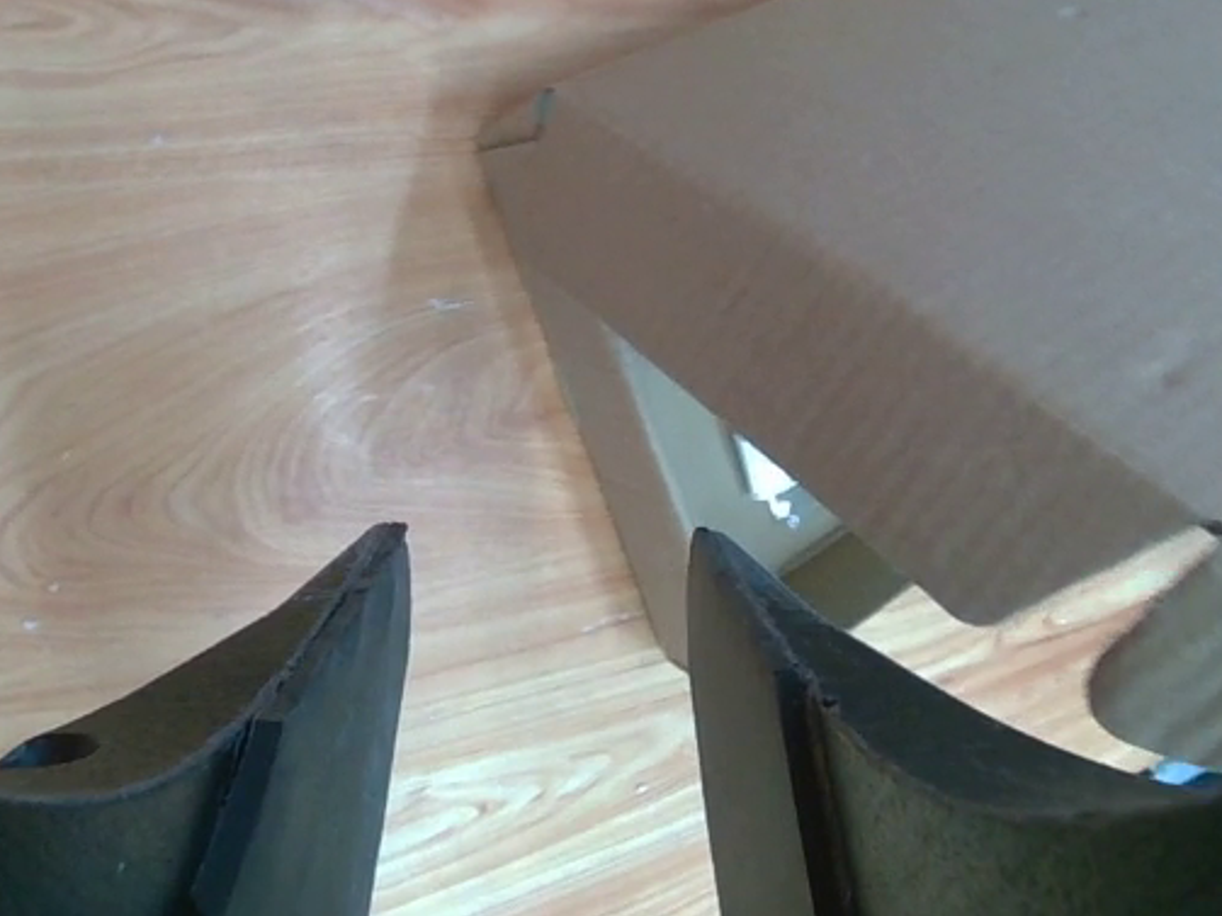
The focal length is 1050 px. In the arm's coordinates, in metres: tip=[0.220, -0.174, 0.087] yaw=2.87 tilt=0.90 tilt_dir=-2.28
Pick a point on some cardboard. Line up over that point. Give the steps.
Cardboard: at (1070, 219)
Where the gripper would land: (363, 471)
Error right in the picture ≈ 0.079 m
Error up in the picture ≈ 0.049 m
Picture right, in the arm's axes = (cos(yaw), sin(yaw)) = (cos(2.87), sin(2.87)) = (-0.963, 0.268)
Picture up, in the arm's axes = (-sin(yaw), cos(yaw)) = (-0.268, -0.963)
Move = error right × picture right + error up × picture up = 0.079 × (-0.963, 0.268) + 0.049 × (-0.268, -0.963) = (-0.089, -0.026) m
Target = tip + move = (0.220, -0.174) + (-0.089, -0.026) = (0.131, -0.200) m
Length of the move = √((-0.089)² + (-0.026)²) = 0.093 m
Lined up before the move (within 0.02 m)? 0.093 ≥ 0.02, so no
